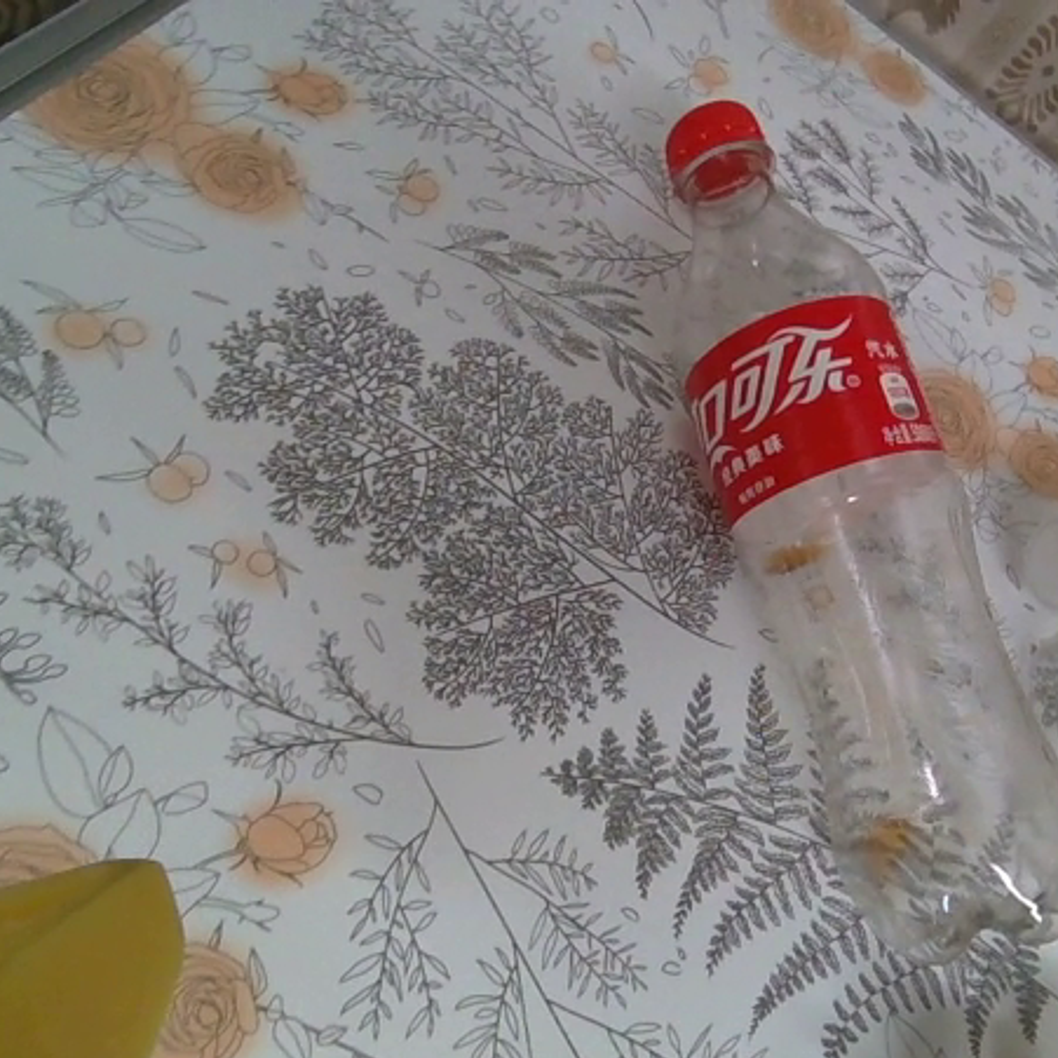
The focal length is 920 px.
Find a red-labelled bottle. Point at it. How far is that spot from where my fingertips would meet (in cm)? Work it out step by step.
Where the fingertips would meet: pixel (630, 898), depth ≈ 9.4 cm
Red-labelled bottle: pixel (841, 611), depth ≈ 22.6 cm
Ahead = object depth - fingertip depth = 22.6 - 9.4 = 13.2 cm
Right of the fingertips ≈ 5.4 cm
Down from the fingertips ≈ -2.3 cm
Straight-line distance = sqrt(ahead^2 + right^2 + down^2) = sqrt(13.2^2 + 5.4^2 + (-2.3)^2) = 14.4 cm
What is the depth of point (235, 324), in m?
0.248
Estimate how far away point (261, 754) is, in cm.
21.4
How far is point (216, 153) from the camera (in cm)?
26.3
